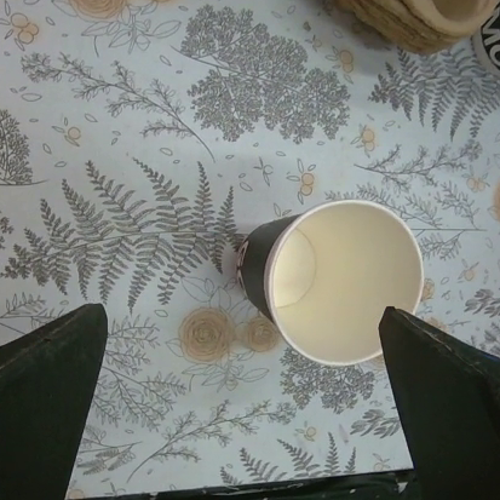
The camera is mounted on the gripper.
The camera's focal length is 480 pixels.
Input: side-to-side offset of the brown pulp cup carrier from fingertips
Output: 10.5 cm right.
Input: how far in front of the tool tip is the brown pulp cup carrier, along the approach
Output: 21.7 cm.
